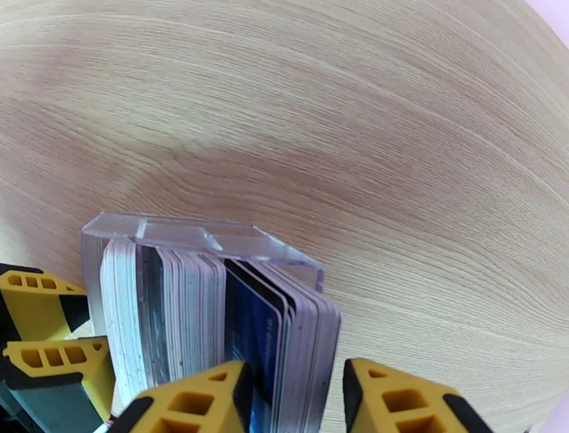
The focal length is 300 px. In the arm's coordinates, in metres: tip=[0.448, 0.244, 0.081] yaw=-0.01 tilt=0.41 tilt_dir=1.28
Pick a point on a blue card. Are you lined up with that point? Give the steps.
Blue card: at (253, 310)
Spot straight below the gripper: (301, 373)
Gap right in the picture ≈ -0.014 m
Gap up in the picture ≈ 0.024 m
Picture right, in the arm's axes = (cos(yaw), sin(yaw)) = (cos(-0.01), sin(-0.01)) = (1.000, -0.010)
Picture up, in the arm's axes = (-sin(yaw), cos(yaw)) = (0.010, 1.000)
Move = gap right × picture right + gap up × picture up = -0.014 × (1.000, -0.010) + 0.024 × (0.010, 1.000) = (-0.014, 0.024) m
Target = tip + move = (0.448, 0.244) + (-0.014, 0.024) = (0.434, 0.268) m
Length of the move = √((-0.014)² + 0.024²) = 0.028 m
Lined up (within 0.02 m)? 0.028 ≥ 0.02, so no
